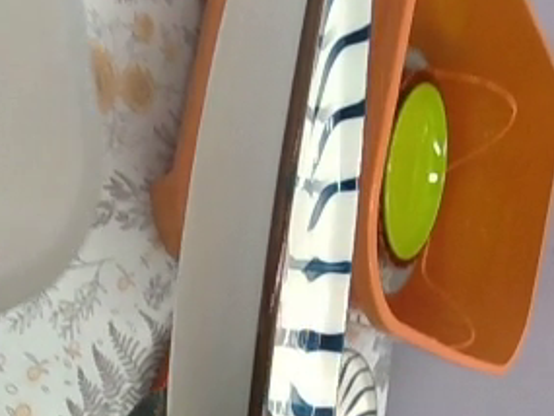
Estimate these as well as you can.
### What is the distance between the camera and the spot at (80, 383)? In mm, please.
Around 457 mm

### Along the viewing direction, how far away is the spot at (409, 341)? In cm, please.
Around 46.3 cm

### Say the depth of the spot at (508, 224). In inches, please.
Around 29.2 in

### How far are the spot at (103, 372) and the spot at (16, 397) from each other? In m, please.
Around 0.072 m

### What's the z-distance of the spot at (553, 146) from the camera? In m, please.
Around 0.738 m

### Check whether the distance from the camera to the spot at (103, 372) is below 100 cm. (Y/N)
Y

